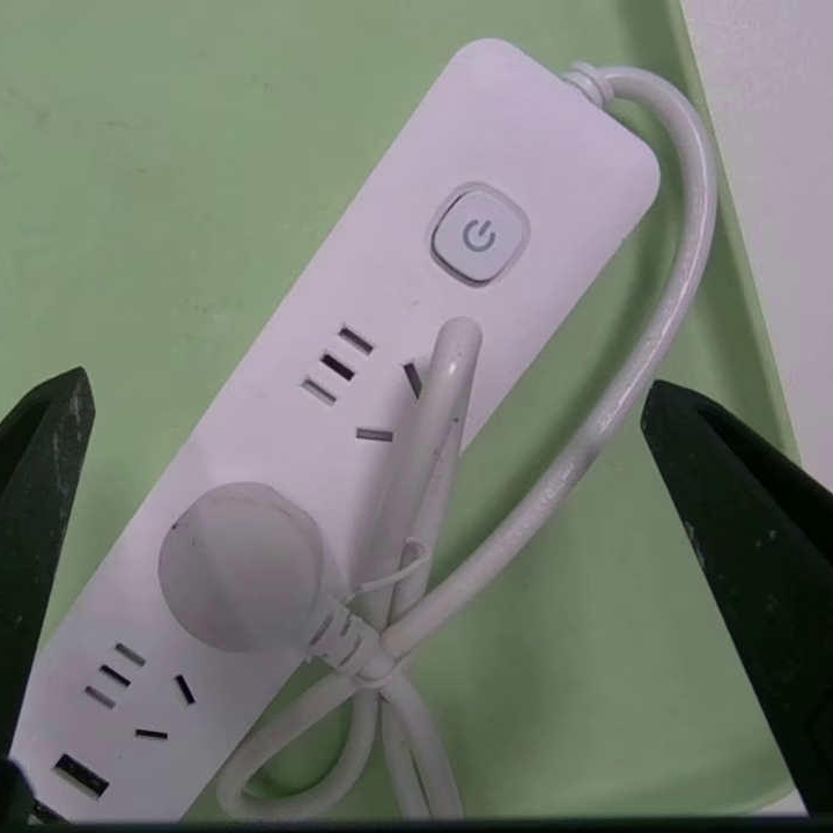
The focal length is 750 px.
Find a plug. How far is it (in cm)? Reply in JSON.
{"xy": [240, 567], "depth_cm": 14.2}
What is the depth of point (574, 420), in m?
0.18
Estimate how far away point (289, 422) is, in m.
0.15
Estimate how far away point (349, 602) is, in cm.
15.3
